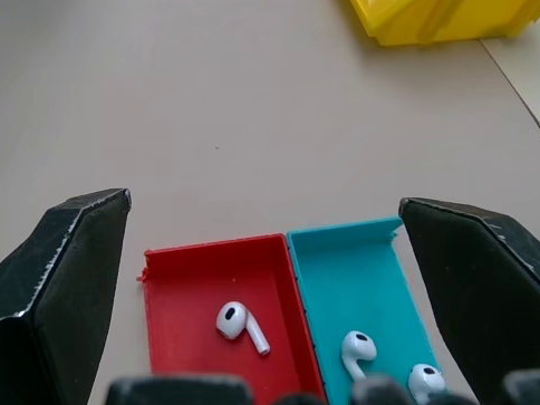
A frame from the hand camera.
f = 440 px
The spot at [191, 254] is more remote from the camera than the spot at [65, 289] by 151 mm.
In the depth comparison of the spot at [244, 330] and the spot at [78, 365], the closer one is the spot at [78, 365].
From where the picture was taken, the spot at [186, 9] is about 334 mm away.
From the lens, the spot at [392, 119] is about 316 mm away.
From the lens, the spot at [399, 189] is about 289 mm away.
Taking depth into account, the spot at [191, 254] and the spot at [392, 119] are 181 mm apart.
